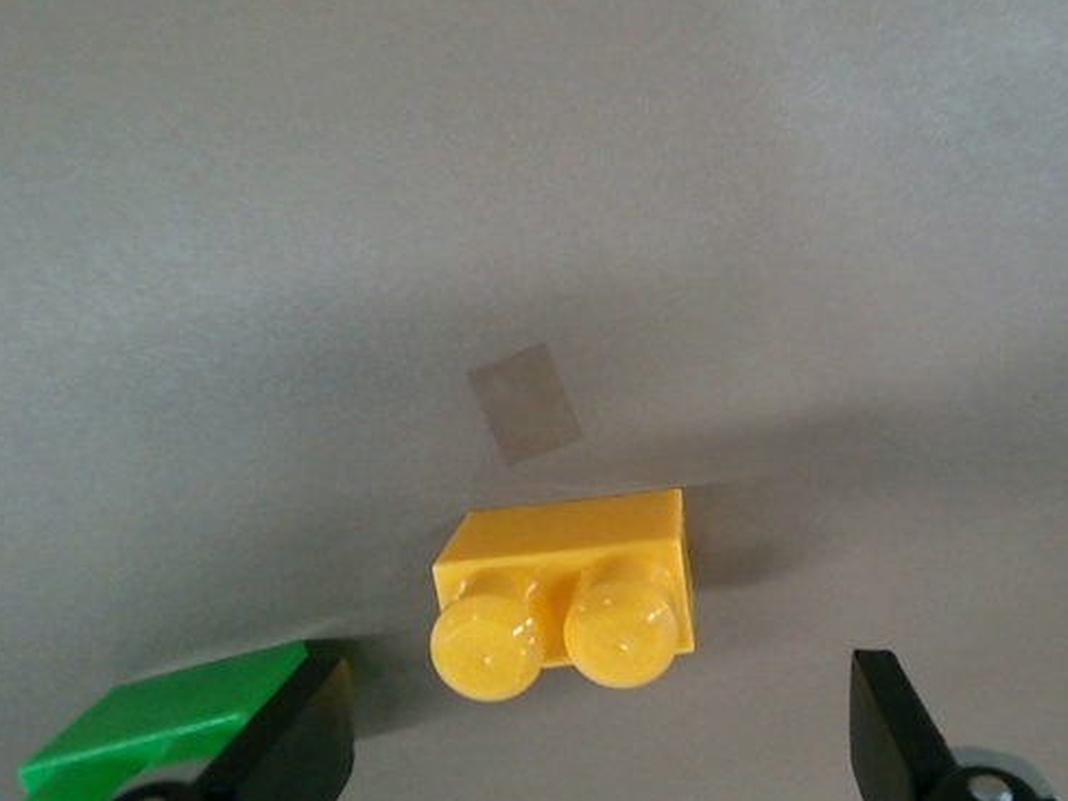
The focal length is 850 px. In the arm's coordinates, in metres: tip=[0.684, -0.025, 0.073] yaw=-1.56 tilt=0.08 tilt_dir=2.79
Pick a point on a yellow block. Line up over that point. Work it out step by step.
Yellow block: pixel (564, 599)
Where the gripper would land: (615, 603)
Offset right in the picture ~ -0.014 m
Offset up in the picture ~ -0.006 m
Picture right, in the arm's axes = (cos(yaw), sin(yaw)) = (cos(-1.56), sin(-1.56)) = (0.011, -1.000)
Picture up, in the arm's axes = (-sin(yaw), cos(yaw)) = (1.000, 0.011)
Move = offset right * picture right + offset up * picture up = -0.014 * (0.011, -1.000) + (-0.006) * (1.000, 0.011) = (-0.006, 0.014) m
Target = tip + move = (0.684, -0.025) + (-0.006, 0.014) = (0.678, -0.011) m
Length of the move = sqrt((-0.006)**2 + 0.014**2) = 0.015 m
Lined up before moving (within 0.02 m)? 0.015 < 0.02, so yes
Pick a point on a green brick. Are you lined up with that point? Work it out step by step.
Green brick: pixel (162, 745)
Where the gripper would land: (615, 603)
Offset right in the picture ~ -0.123 m
Offset up in the picture ~ -0.048 m
Picture right, in the arm's axes = (cos(yaw), sin(yaw)) = (cos(-1.56), sin(-1.56)) = (0.011, -1.000)
Picture up, in the arm's axes = (-sin(yaw), cos(yaw)) = (1.000, 0.011)
Move = offset right * picture right + offset up * picture up = -0.123 * (0.011, -1.000) + (-0.048) * (1.000, 0.011) = (-0.049, 0.122) m
Target = tip + move = (0.684, -0.025) + (-0.049, 0.122) = (0.635, 0.097) m
Length of the move = sqrt((-0.049)**2 + 0.122**2) = 0.131 m
Lined up (within 0.02 m)? 0.131 >= 0.02, so no
